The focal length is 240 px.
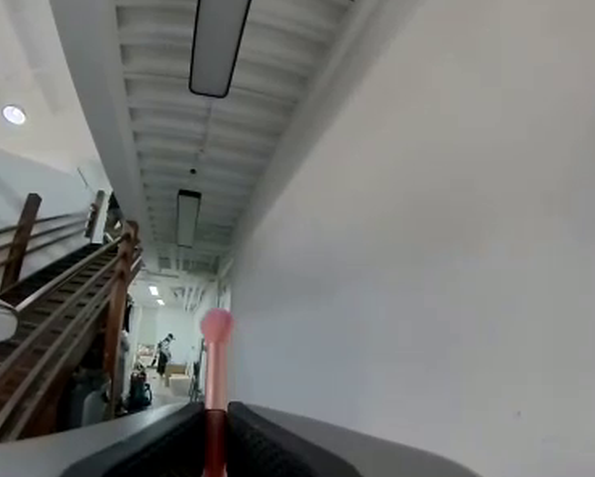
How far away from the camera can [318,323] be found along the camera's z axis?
97.2cm

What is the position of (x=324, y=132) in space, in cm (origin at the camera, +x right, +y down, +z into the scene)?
(14.6, -50.7, 120.5)

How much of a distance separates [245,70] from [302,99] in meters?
0.386

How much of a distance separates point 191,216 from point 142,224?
0.948 meters

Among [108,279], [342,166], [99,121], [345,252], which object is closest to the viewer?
[345,252]

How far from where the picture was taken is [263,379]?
1344mm

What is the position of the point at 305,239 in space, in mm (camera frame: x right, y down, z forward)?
(40, 3, 1236)

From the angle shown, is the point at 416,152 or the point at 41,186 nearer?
the point at 416,152

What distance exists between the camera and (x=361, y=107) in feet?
3.097

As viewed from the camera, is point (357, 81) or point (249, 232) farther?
point (249, 232)

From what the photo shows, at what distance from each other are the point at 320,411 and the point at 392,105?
3.548 ft

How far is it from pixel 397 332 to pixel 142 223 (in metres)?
2.901

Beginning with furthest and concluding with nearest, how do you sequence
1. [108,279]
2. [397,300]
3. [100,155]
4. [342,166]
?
[108,279] → [100,155] → [342,166] → [397,300]

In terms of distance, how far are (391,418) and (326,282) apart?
0.546 meters

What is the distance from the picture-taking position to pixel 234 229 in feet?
10.310

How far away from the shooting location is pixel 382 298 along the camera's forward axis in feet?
2.311

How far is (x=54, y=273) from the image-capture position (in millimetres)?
2121

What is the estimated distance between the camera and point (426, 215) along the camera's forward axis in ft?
2.067

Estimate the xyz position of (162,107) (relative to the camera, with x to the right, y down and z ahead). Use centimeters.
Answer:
(-85.7, -95.7, 145.2)

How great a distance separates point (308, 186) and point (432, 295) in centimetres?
87.0

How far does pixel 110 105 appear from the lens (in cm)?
116.8

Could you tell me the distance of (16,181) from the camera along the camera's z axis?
1.599 meters

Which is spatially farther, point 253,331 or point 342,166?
point 253,331
